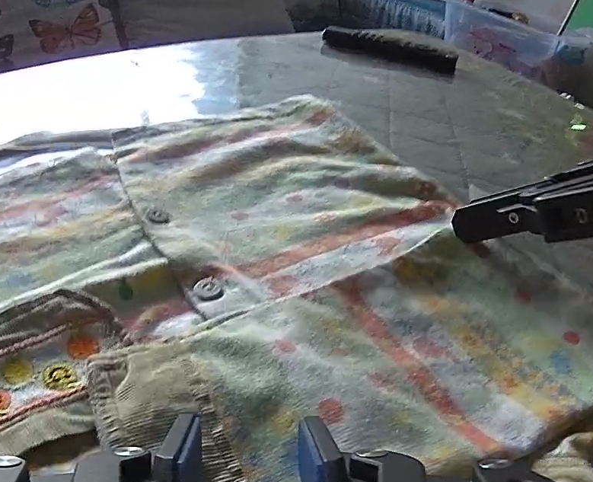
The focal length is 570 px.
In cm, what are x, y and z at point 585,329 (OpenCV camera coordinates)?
(13.5, 3.8, 23.6)

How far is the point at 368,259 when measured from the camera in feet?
0.91

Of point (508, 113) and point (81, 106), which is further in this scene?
point (508, 113)

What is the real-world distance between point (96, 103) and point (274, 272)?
0.26 meters

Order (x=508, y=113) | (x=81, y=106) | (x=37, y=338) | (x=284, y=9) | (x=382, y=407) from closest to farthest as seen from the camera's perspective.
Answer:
(x=382, y=407)
(x=37, y=338)
(x=81, y=106)
(x=508, y=113)
(x=284, y=9)

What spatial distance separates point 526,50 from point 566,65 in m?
0.13

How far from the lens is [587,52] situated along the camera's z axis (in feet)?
5.12

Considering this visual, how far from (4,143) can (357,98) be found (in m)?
0.30

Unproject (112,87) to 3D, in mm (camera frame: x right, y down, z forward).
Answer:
(-159, -138, 468)

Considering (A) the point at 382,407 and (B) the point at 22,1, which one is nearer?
(A) the point at 382,407

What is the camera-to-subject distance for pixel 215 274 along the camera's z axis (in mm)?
255

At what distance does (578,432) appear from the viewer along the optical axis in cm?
18.7

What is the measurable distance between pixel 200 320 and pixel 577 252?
0.773 ft

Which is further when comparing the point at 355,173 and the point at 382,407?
the point at 355,173

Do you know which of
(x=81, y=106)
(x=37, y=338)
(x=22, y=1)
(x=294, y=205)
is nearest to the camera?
(x=37, y=338)

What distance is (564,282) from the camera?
26.5cm

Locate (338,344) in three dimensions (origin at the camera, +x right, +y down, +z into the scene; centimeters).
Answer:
(1.6, 3.9, 21.0)

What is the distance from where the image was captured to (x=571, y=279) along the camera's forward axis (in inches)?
11.64

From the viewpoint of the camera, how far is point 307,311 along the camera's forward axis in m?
0.23

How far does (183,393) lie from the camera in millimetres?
180

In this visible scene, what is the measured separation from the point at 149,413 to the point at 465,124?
0.40 metres

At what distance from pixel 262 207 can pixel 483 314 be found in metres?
0.14

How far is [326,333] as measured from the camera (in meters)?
0.21
